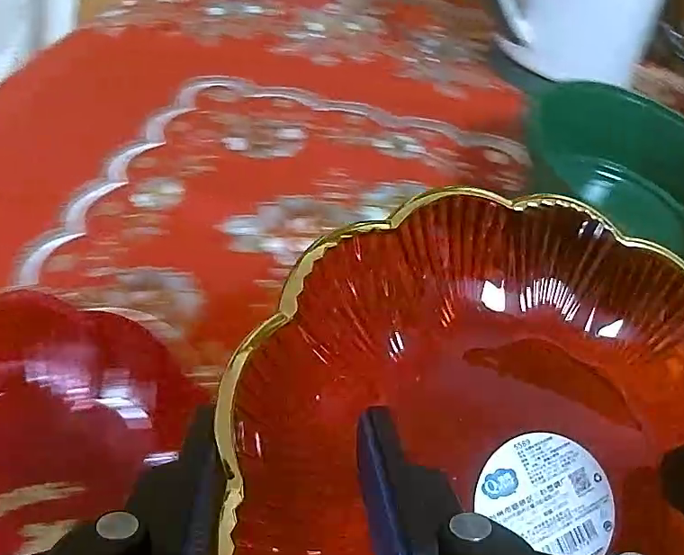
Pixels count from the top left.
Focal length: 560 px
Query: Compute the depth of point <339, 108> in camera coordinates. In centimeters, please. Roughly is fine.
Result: About 38 centimeters from the camera.
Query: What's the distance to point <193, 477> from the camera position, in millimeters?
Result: The depth is 90 millimeters.
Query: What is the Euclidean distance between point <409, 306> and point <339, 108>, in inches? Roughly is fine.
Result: It comes to 10 inches.
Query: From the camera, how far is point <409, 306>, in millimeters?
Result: About 160 millimeters.
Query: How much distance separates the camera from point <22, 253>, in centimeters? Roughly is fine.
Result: Around 26 centimeters.
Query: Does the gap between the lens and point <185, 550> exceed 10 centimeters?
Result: no
